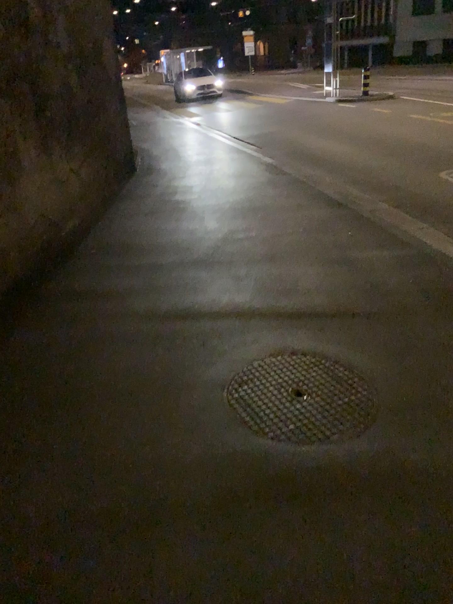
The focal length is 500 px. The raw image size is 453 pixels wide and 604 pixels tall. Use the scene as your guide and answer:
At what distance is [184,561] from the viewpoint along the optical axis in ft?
5.24

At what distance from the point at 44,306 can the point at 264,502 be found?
87.9 inches

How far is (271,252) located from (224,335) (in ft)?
4.65

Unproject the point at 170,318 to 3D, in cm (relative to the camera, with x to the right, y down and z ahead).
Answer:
(-35, 15, 315)

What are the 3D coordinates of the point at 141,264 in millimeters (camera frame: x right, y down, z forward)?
(-680, -253, 4055)

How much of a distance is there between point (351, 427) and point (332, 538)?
582 mm

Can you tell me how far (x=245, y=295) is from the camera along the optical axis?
3420 millimetres

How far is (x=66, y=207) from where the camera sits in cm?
491

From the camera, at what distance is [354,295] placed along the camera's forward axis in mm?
3342

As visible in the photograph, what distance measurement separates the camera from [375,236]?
4.44m

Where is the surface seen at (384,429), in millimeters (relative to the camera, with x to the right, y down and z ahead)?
(673, 567, 2117)

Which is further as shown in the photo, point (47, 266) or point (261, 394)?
point (47, 266)

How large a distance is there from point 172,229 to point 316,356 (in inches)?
101

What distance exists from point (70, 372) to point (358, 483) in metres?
1.56

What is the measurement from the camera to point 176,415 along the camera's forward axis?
90.0 inches

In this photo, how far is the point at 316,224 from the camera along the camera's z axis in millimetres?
4805

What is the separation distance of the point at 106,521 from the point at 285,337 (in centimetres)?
147

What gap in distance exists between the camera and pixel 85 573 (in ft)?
5.16

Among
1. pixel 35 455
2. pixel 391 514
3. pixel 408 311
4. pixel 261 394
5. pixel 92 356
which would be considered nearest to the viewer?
pixel 391 514

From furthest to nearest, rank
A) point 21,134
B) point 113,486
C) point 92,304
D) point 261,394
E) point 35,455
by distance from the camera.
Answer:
1. point 21,134
2. point 92,304
3. point 261,394
4. point 35,455
5. point 113,486

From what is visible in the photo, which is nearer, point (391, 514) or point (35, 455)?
point (391, 514)

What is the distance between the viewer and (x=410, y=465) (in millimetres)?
1927
